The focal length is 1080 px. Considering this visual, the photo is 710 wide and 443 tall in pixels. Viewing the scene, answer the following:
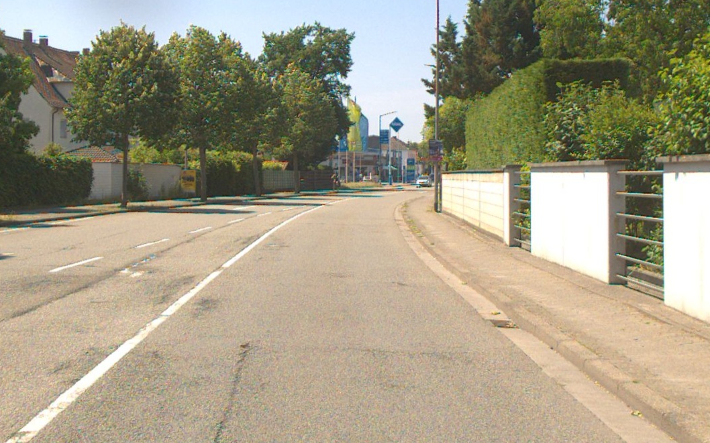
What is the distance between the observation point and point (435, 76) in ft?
208

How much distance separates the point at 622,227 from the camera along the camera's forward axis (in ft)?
54.9

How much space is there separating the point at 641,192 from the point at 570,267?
184 cm

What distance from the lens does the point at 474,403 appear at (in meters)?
7.35

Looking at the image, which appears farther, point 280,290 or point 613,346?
point 280,290

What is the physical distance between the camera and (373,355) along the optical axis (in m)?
9.37

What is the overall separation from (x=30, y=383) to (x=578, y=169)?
10265mm

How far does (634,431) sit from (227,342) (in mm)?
4256

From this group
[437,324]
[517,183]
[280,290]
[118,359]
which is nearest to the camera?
[118,359]

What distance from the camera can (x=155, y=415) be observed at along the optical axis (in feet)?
22.7

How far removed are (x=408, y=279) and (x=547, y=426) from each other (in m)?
9.35

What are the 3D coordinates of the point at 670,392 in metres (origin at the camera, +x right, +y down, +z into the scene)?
(2.14, 1.10, 7.50)

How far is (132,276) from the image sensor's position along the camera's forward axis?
16.1m

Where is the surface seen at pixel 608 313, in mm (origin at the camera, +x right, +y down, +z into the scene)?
(2709, 935, 11754)

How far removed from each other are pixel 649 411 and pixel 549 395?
2.39ft

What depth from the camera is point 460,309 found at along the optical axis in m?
12.6

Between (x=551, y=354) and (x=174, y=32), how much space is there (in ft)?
160

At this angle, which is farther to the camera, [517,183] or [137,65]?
[137,65]

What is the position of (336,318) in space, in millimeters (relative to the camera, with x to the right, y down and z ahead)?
(-203, 994, 11691)

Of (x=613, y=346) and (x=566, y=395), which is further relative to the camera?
(x=613, y=346)

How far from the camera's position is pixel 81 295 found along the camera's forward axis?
44.8ft

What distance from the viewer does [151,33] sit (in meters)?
44.2

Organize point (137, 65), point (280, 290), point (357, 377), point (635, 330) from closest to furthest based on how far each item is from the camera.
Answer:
point (357, 377), point (635, 330), point (280, 290), point (137, 65)
